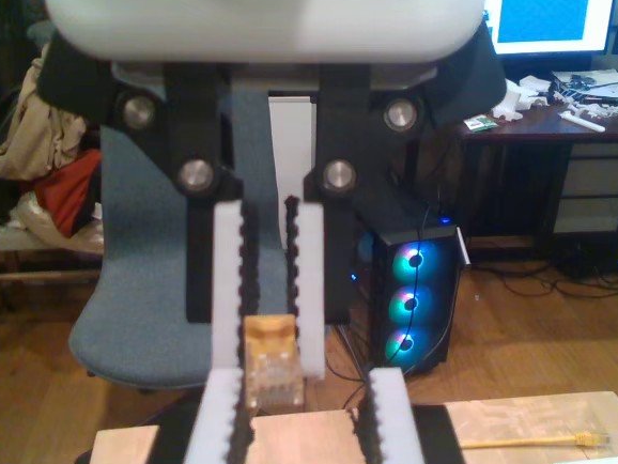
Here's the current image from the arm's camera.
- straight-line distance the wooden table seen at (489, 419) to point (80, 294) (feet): 6.3
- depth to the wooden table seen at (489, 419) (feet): 2.5
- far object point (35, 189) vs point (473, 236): point (473, 236)
